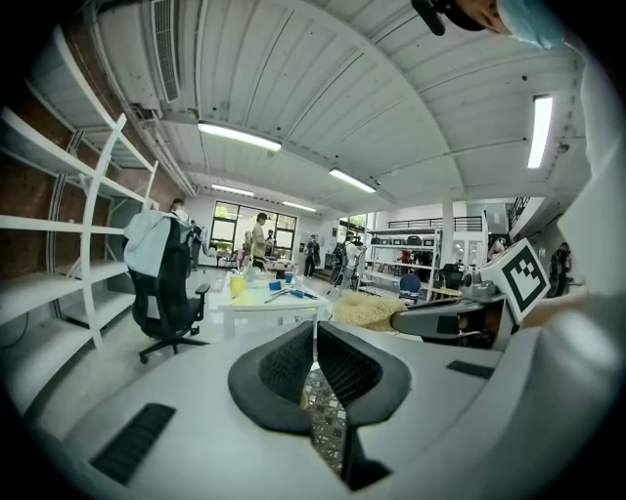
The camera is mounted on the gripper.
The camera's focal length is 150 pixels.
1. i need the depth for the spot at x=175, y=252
0.70 m
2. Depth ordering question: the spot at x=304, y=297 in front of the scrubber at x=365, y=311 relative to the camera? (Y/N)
N
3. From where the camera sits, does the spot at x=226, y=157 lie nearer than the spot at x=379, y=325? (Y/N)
N
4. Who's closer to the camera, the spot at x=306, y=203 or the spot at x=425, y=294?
the spot at x=425, y=294
